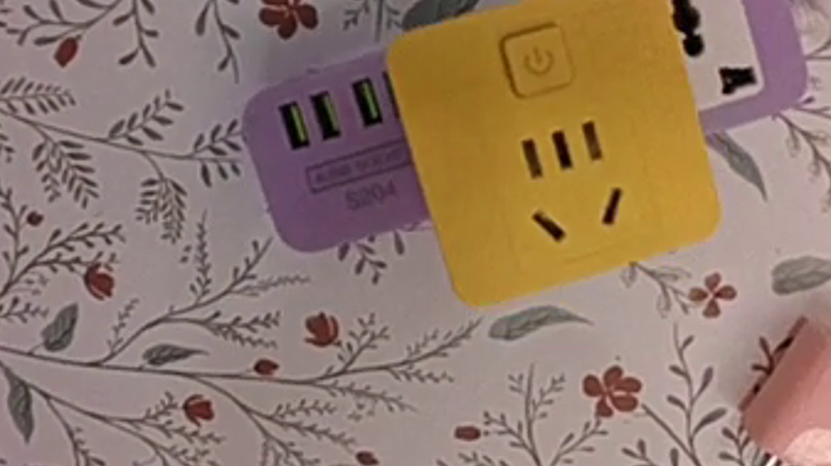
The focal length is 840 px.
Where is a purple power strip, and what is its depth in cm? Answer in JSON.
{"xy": [324, 131], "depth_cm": 23.1}
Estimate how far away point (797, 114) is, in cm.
25.7
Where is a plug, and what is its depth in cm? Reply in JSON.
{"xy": [829, 400], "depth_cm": 23.8}
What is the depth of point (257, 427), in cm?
27.4
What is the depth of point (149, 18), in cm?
25.9
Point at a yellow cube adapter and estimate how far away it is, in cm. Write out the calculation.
Pixel: (548, 112)
Edges: (421, 176), (694, 99)
Size in pixels = √((694 − 421)² + (176 − 99)²) = 284 px
Real size ≈ 5.8 cm
Depth = focal length × real size / size in pixels = 840 × 5.8 / 284 = 17.2 cm
